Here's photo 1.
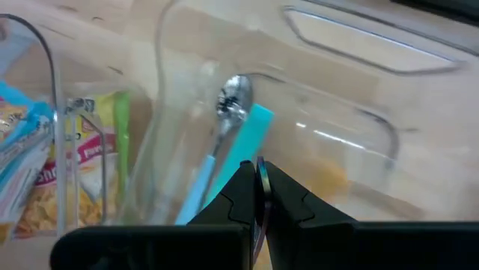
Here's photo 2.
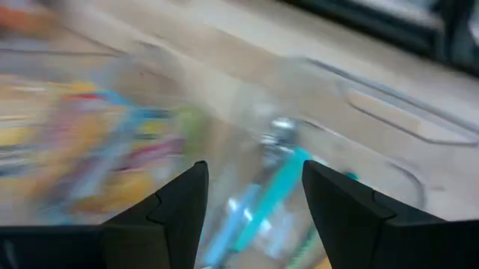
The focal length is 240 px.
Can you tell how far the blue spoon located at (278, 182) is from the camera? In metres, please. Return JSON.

{"value_m": 0.224}

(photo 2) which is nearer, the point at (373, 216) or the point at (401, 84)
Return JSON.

{"value": "point at (373, 216)"}

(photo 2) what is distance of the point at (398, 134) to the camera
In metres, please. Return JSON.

{"value_m": 0.215}

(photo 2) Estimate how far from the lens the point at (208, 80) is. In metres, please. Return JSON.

{"value_m": 0.264}

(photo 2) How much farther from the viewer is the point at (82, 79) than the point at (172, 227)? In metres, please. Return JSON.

{"value_m": 0.236}

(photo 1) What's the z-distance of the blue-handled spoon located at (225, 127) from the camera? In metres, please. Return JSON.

{"value_m": 0.206}

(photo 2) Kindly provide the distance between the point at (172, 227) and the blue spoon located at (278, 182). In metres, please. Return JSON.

{"value_m": 0.169}

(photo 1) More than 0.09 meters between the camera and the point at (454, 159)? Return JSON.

{"value": true}

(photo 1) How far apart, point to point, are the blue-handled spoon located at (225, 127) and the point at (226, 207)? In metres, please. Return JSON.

{"value_m": 0.142}

